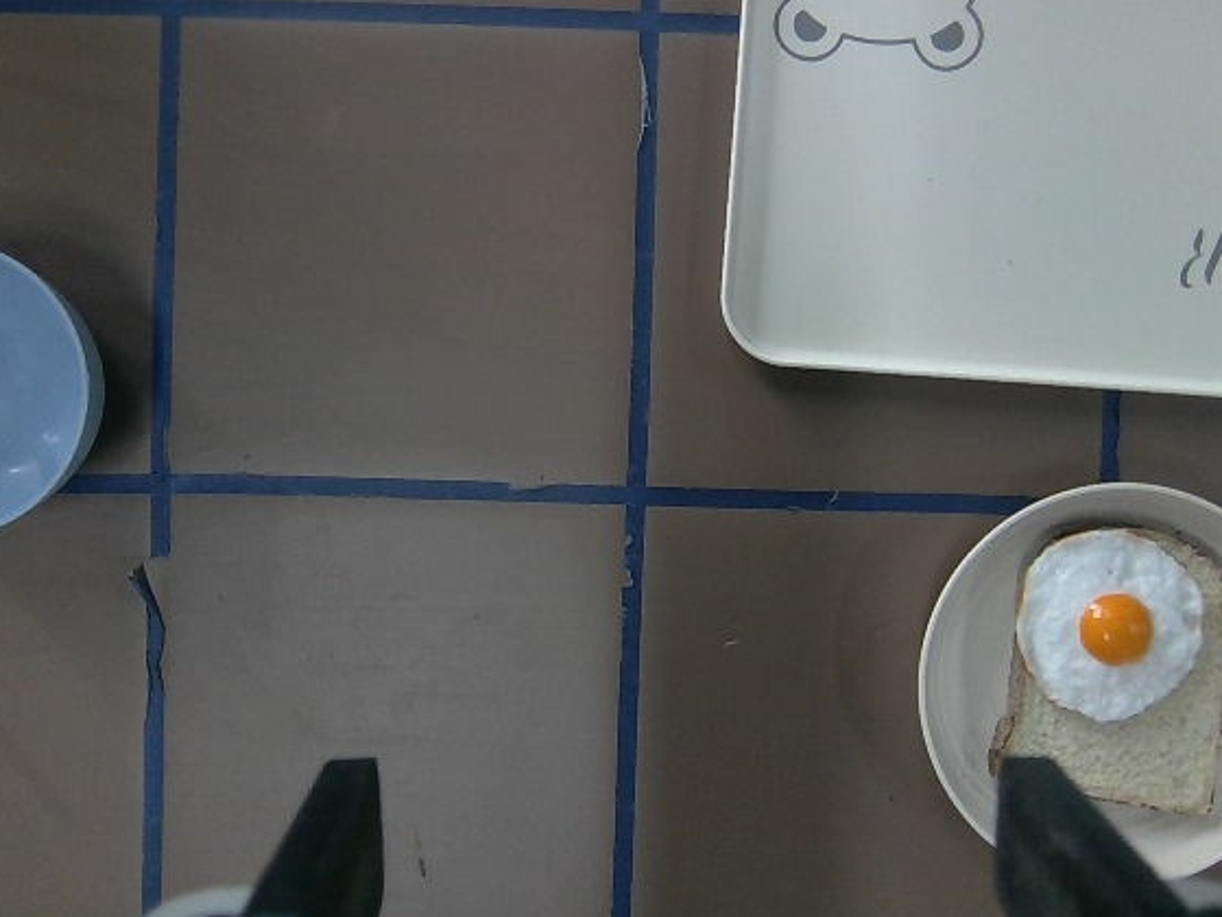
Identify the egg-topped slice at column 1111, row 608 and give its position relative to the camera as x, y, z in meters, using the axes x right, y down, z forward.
(0.242, 0.092, 0.482)

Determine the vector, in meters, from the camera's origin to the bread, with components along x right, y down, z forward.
(0.270, 0.171, 0.498)

